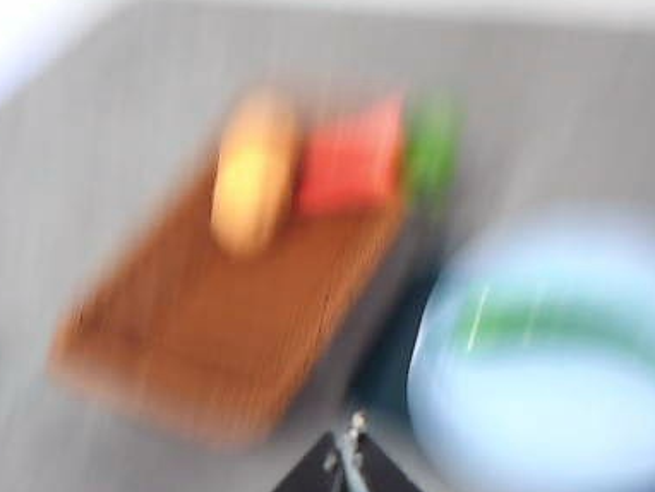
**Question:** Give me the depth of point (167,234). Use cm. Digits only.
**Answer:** 60.8

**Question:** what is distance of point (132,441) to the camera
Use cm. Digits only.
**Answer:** 54.5

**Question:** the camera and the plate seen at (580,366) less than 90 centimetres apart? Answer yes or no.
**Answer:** Yes.

